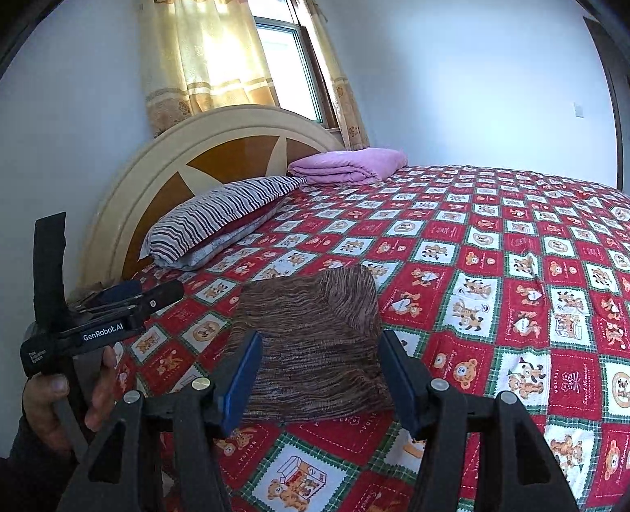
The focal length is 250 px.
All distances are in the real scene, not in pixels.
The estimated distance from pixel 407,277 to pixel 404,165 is 45.8 inches.
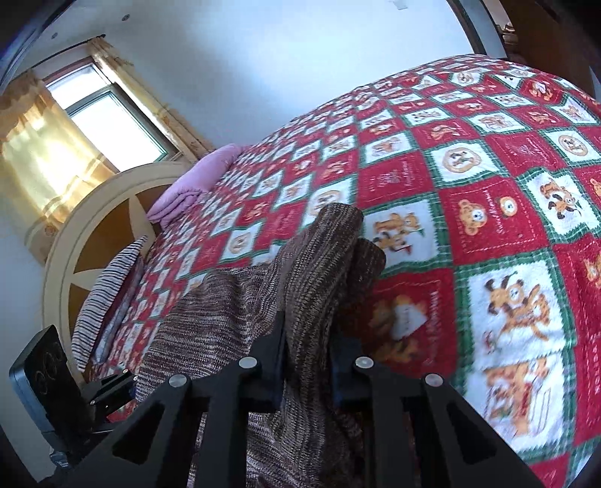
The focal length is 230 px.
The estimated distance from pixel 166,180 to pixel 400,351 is 65.3 inches.
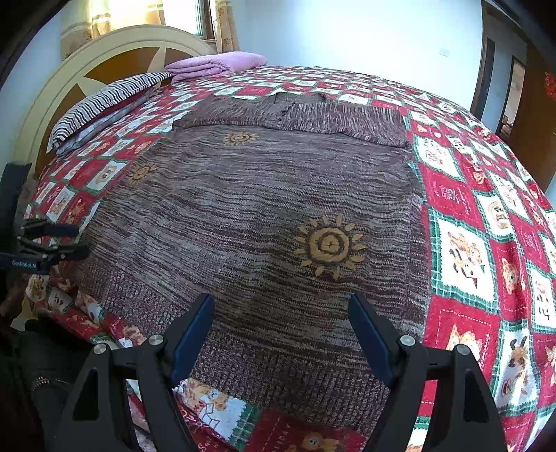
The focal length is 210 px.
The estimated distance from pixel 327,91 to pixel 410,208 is 21.5 inches.
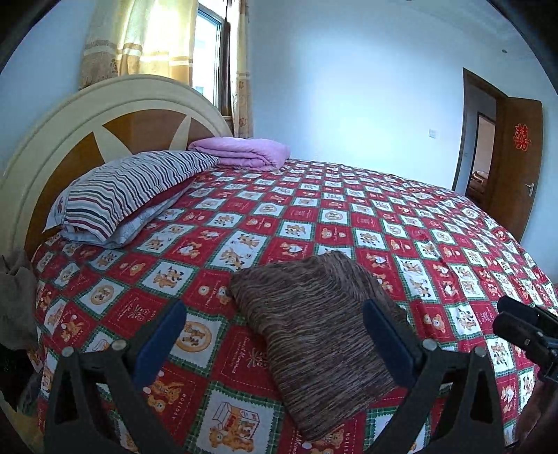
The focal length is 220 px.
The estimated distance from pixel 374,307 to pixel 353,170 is 53.1 inches.
